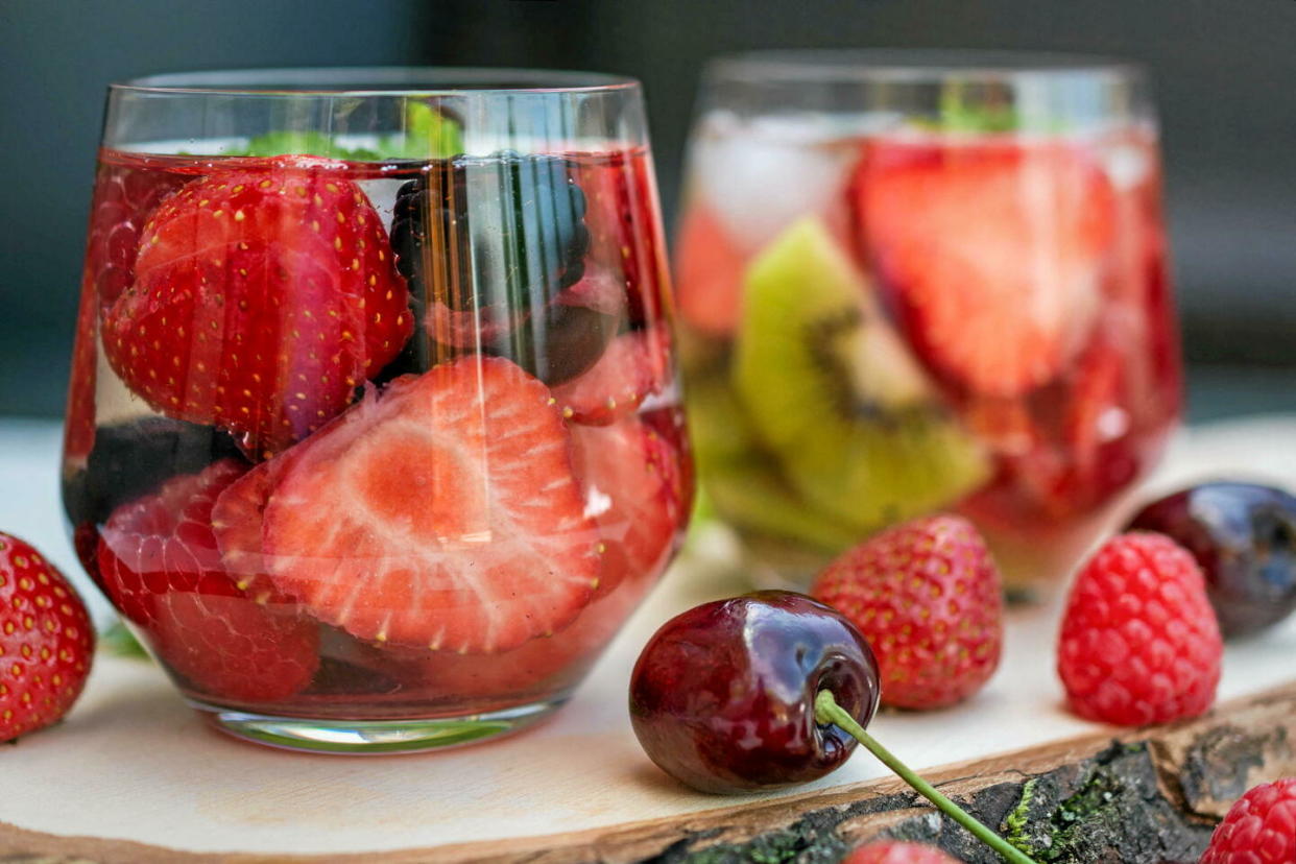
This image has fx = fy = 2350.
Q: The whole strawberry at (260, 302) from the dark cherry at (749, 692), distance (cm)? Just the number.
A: 7.2
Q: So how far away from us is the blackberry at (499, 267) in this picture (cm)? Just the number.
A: 27.7
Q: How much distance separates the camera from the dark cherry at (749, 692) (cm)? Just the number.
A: 27.0
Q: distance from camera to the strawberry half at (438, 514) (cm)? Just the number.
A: 27.3
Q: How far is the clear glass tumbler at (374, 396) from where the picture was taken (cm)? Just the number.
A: 27.0
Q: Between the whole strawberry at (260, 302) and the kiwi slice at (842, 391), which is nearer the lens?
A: whole strawberry
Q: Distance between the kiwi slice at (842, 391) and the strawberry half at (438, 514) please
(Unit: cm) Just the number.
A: 9.8
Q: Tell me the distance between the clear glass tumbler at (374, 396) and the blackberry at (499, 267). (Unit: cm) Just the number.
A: 2.2
